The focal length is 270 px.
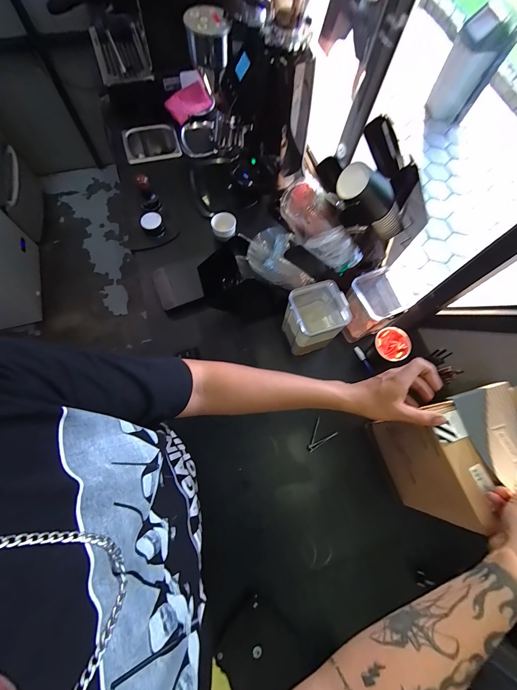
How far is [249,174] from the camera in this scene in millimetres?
853

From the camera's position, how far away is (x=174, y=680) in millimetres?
216

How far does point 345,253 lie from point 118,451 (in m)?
0.476

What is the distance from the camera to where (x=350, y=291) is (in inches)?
25.67

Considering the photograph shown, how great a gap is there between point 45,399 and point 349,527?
0.633m

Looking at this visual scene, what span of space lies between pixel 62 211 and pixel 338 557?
2.434 m

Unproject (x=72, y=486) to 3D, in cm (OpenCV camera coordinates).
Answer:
(-13.6, 10.3, 19.9)

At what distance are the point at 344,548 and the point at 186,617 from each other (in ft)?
1.439

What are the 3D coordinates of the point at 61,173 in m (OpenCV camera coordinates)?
(-1.391, -1.209, 1.928)

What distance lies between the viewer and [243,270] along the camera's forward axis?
1.933 ft

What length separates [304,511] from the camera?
597mm

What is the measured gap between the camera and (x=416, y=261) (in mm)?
2130

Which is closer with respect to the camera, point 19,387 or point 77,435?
point 19,387

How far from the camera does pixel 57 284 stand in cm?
174.1

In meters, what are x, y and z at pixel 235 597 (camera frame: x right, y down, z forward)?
(-0.043, 0.474, 0.513)

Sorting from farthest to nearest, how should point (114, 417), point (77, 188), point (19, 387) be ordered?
point (77, 188) > point (114, 417) > point (19, 387)

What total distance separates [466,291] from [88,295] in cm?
194.0

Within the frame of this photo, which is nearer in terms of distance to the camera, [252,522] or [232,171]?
[252,522]

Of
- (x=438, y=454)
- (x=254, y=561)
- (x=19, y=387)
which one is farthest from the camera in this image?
(x=254, y=561)

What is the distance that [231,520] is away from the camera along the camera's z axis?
22.31 inches

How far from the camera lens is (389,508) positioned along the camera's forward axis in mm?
616

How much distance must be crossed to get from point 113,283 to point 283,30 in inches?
61.22

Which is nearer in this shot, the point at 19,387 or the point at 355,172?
the point at 19,387
